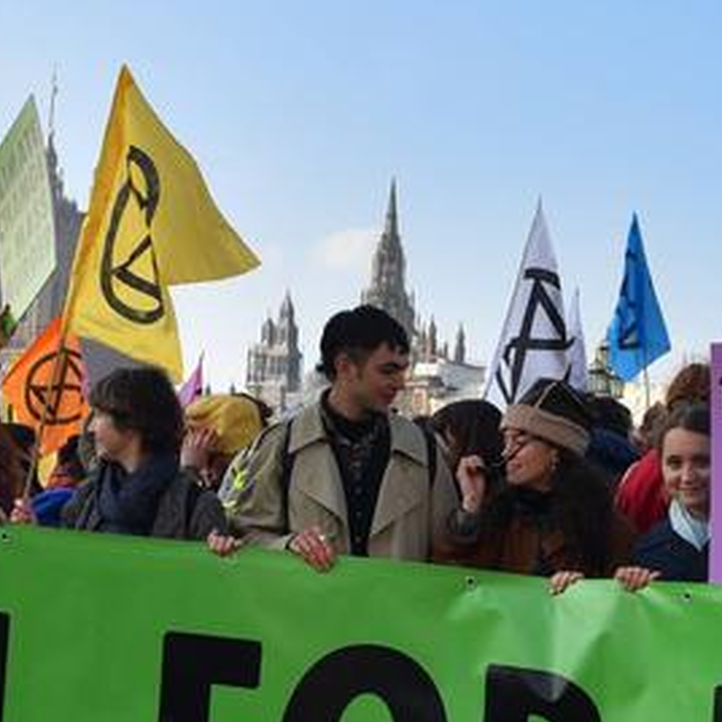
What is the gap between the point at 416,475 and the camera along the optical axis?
4985 mm

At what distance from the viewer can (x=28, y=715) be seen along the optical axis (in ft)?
14.9

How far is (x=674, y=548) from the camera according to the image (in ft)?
15.8

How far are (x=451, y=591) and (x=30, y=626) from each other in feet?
3.50

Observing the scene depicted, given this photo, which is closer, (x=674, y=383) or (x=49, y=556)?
(x=49, y=556)

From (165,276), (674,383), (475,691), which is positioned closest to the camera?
(475,691)

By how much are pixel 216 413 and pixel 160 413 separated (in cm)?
345

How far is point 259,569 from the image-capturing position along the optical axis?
14.9 feet

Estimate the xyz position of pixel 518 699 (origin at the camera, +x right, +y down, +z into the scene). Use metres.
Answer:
(0.37, 0.79, 4.28)

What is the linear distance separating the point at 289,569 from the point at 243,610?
0.15 metres

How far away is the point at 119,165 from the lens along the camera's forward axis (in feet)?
25.5

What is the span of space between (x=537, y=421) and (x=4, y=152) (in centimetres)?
504

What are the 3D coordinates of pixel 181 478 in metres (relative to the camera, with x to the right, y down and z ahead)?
(-0.49, 0.32, 4.99)

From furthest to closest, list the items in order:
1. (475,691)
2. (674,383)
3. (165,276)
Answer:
(165,276) > (674,383) > (475,691)

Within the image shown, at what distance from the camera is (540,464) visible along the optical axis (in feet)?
15.8

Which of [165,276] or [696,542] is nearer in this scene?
[696,542]

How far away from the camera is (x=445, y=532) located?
16.2 feet

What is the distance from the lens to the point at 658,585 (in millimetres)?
4227

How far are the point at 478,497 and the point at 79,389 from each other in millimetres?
5328

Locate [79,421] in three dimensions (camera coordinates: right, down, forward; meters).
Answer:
(-1.56, 0.34, 10.13)

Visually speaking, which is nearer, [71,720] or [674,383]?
[71,720]

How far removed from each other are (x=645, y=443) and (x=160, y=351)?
219cm

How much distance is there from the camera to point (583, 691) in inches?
166
